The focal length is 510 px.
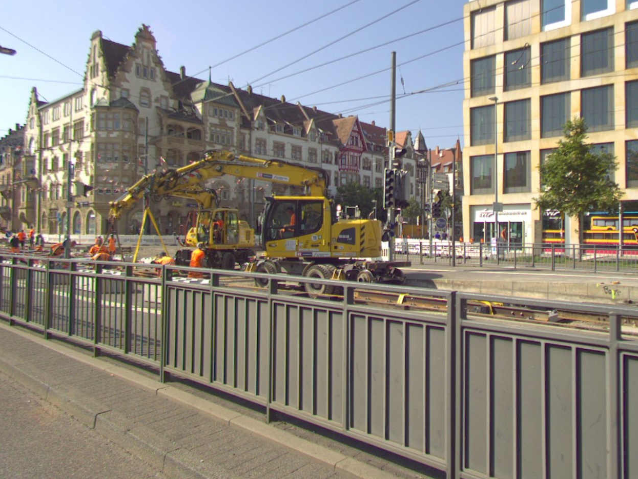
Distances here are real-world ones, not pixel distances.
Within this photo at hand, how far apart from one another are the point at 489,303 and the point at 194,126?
5891cm

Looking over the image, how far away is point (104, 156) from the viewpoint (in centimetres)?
6013

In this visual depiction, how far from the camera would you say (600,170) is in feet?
83.9

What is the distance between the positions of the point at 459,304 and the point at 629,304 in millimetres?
3649

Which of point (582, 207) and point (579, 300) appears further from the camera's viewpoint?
point (582, 207)

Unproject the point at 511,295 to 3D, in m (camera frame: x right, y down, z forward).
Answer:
(5.17, 1.46, 13.35)

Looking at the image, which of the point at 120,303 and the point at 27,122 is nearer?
the point at 120,303

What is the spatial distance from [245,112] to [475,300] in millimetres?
67387

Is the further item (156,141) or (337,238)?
(156,141)

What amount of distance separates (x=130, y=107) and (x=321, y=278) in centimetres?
5317

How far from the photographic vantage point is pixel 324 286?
49.3 ft

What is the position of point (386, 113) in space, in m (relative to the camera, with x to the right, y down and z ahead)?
(4.61, -8.29, 33.98)

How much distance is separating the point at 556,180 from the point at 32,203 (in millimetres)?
73810

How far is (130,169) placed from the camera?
200 ft

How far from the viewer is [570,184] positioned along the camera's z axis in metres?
25.8

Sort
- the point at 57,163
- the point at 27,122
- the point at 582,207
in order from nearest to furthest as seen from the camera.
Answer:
1. the point at 582,207
2. the point at 57,163
3. the point at 27,122

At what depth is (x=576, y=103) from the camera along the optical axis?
107 ft

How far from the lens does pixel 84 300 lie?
36.1 feet

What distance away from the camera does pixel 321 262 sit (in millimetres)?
16357

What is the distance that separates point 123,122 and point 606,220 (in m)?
51.2

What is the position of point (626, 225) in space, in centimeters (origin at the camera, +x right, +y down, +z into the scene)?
(1951, -81, 3079)

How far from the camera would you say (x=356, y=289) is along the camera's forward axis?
587 inches

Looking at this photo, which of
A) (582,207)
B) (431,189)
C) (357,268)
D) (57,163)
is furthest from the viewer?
(57,163)
